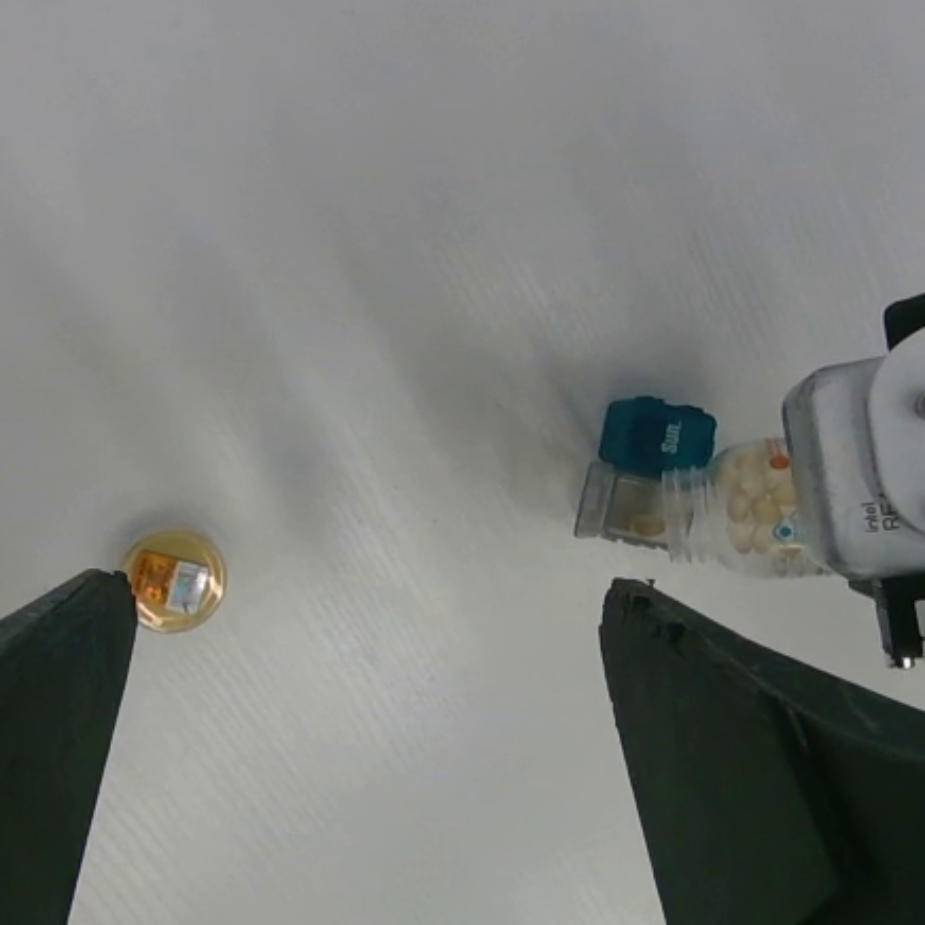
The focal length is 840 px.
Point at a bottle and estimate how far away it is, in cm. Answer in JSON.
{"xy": [728, 512], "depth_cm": 31.0}
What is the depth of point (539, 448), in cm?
33.9
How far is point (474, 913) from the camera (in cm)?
35.0
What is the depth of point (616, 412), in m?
0.34
